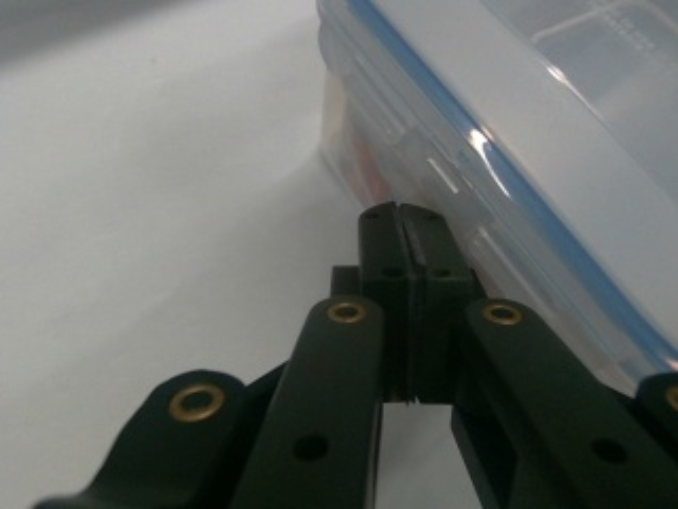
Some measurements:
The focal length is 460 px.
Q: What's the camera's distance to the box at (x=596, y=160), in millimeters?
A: Looking through the camera, the box at (x=596, y=160) is about 169 mm away.
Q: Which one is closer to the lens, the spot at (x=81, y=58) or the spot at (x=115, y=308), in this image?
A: From the camera's viewpoint, the closer of the spot at (x=81, y=58) and the spot at (x=115, y=308) is the spot at (x=115, y=308).
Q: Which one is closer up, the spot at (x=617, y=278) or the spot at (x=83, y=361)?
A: Comparing the spot at (x=617, y=278) with the spot at (x=83, y=361), the nearer to the camera is the spot at (x=83, y=361).
